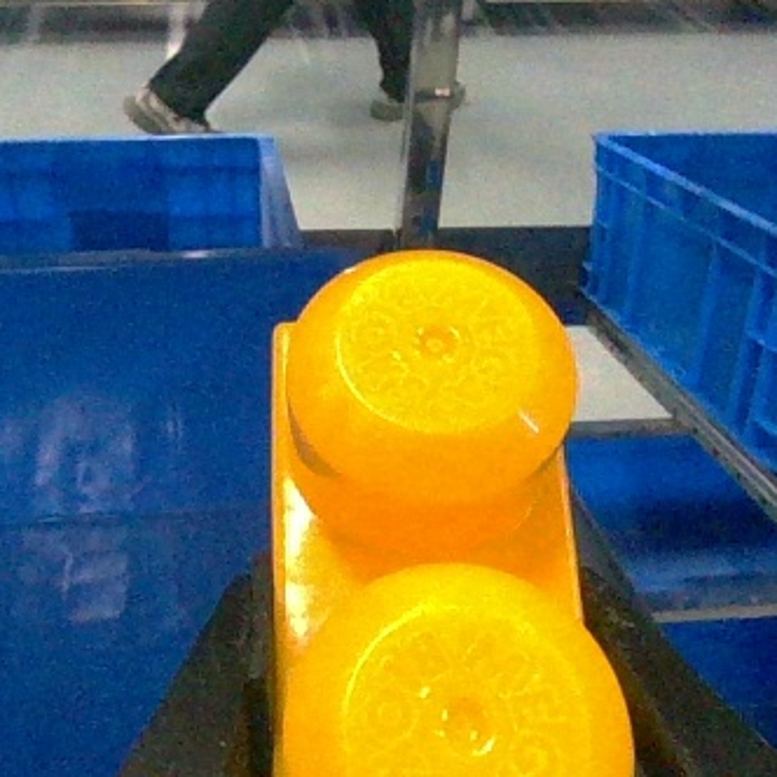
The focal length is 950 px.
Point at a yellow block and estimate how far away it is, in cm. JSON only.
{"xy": [452, 771], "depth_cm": 6.4}
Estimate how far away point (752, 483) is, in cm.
70.2
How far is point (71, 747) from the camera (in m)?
0.436
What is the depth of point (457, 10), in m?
0.842
